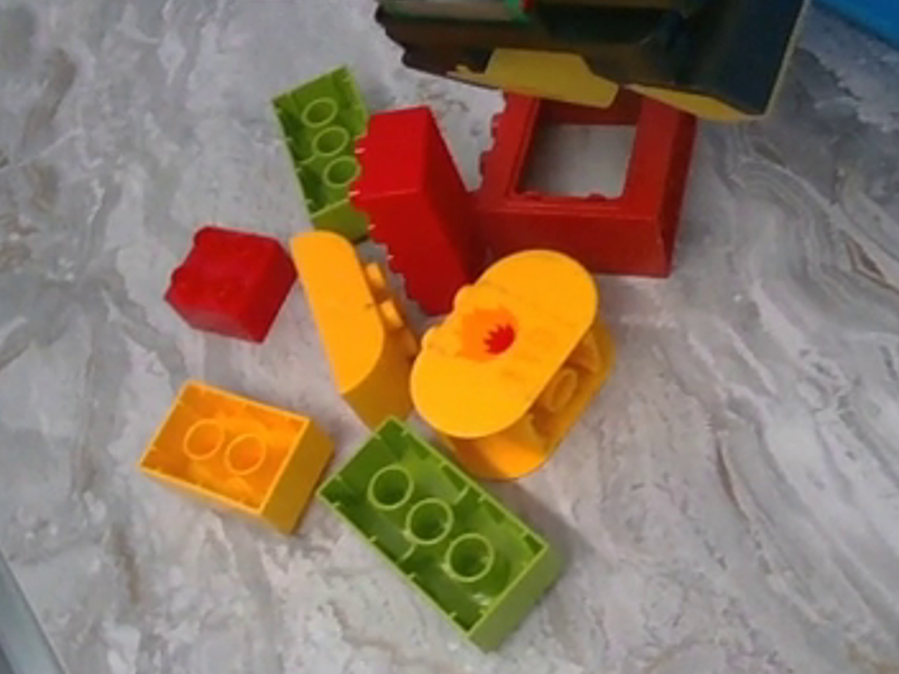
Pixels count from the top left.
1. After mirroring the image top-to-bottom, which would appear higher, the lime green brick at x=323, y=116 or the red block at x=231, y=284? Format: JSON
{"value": "the red block"}
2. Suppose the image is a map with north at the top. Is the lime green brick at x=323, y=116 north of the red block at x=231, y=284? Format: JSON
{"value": "yes"}
